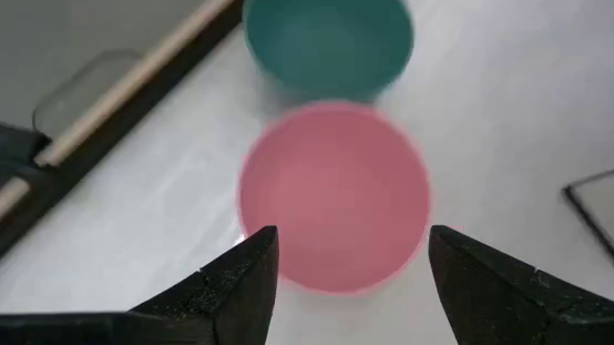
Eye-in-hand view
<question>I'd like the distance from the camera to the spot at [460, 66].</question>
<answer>15.9 inches</answer>
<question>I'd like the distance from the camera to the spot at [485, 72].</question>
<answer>15.9 inches</answer>
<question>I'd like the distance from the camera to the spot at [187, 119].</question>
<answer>14.3 inches</answer>
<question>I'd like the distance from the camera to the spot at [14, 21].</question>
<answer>45.3 inches</answer>
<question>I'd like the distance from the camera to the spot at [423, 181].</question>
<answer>11.7 inches</answer>
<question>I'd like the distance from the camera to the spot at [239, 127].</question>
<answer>14.4 inches</answer>
